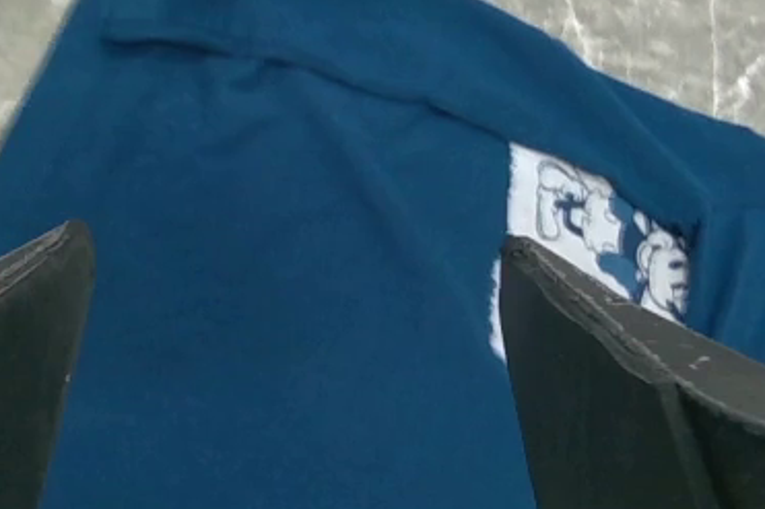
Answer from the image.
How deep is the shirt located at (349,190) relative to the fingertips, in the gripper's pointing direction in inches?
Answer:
roughly 6.6in
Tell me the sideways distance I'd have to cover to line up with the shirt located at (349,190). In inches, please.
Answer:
right: 0.6in
